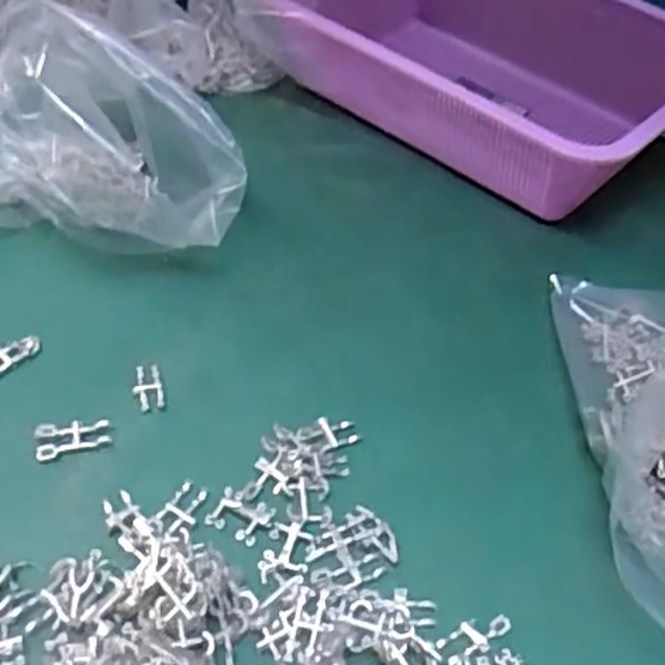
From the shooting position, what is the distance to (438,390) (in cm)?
45.4

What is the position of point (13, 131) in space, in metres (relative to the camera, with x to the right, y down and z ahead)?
(-0.168, -0.106, 0.451)

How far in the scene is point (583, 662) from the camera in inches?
13.99

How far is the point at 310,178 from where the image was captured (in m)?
0.57

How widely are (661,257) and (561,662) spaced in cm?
29.1

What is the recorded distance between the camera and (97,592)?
0.36 m

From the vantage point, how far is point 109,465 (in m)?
0.41

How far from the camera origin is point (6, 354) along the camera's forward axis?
1.464 ft

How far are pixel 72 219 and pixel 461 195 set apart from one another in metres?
0.24

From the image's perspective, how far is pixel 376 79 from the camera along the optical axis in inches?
21.69

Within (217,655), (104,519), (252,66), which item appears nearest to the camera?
(217,655)

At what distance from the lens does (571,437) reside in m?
0.44

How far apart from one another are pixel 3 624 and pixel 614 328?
34.2 cm

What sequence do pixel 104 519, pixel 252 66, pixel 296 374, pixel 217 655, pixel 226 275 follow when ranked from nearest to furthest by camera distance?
pixel 217 655 < pixel 104 519 < pixel 296 374 < pixel 226 275 < pixel 252 66

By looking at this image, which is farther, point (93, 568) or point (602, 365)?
point (602, 365)

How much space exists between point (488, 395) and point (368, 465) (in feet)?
0.27

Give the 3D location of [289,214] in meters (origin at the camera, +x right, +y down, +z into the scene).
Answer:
(-0.027, -0.076, 0.543)

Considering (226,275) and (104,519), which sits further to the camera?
(226,275)

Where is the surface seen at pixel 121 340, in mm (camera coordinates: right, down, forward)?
(-113, 4, 463)

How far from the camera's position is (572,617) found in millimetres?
368

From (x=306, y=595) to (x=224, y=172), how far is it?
25.1 centimetres

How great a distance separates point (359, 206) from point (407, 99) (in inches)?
3.03

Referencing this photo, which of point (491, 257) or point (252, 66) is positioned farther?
point (252, 66)
